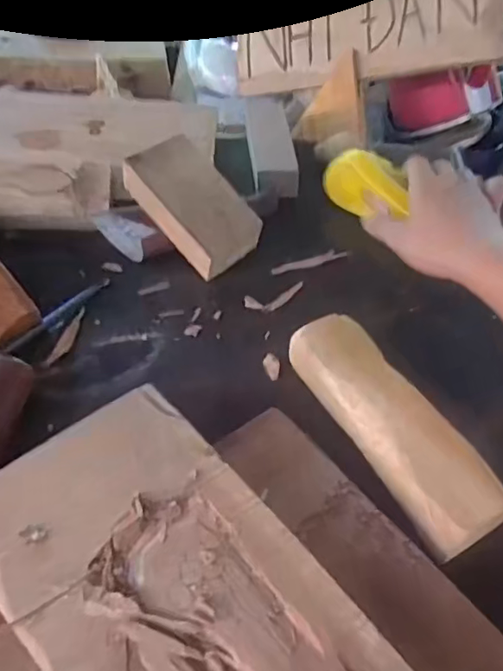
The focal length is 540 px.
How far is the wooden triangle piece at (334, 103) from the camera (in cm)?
67.6
